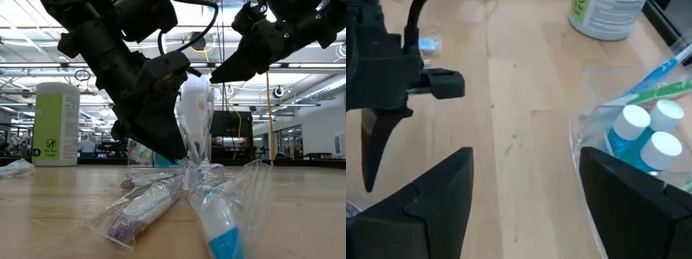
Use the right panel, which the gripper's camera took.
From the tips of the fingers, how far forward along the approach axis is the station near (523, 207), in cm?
About 12.8 centimetres.
